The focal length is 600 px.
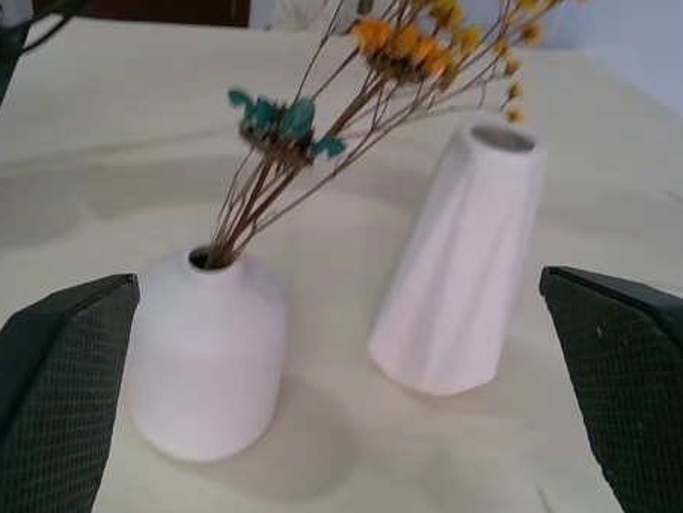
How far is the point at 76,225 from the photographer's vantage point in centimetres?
39.7

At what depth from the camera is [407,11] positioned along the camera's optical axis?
196 millimetres

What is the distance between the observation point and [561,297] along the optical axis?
3.99 inches

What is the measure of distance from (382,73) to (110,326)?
0.156 meters

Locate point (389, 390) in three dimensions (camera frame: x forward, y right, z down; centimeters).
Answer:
(33.7, 2.6, 7.4)

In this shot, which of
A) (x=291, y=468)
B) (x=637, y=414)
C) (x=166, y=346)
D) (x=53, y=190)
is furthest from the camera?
(x=53, y=190)

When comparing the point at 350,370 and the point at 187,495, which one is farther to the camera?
the point at 350,370

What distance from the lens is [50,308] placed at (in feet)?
0.245

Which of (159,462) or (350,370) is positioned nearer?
(159,462)

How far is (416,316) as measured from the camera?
1.025 ft

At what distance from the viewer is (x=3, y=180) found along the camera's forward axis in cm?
41.9

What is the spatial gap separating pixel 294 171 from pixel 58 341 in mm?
149

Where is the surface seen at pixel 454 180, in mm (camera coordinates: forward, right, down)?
(281, 52, -36)

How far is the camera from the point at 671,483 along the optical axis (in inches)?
2.90

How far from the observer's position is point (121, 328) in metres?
0.092

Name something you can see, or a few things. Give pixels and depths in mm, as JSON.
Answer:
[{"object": "tall faceted vase", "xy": [459, 252], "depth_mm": 290}]

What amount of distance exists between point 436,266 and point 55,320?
0.240 meters

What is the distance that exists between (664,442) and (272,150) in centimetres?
15.4
